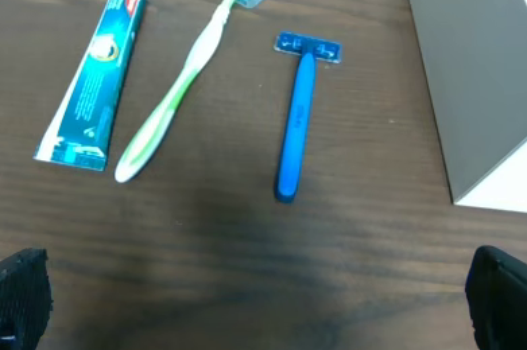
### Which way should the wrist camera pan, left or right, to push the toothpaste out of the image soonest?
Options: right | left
right

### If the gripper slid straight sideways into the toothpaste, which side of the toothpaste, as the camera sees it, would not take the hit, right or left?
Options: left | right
left

